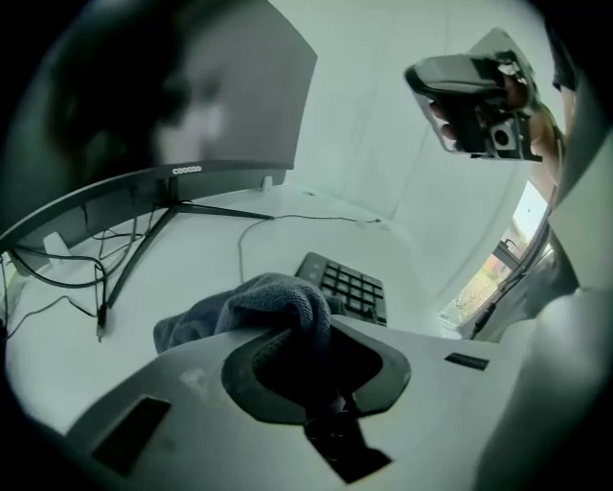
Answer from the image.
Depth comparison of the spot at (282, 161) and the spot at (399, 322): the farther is the spot at (282, 161).
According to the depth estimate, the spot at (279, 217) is 13.9 inches from the camera.
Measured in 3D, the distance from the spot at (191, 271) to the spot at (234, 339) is 5.9 inches.
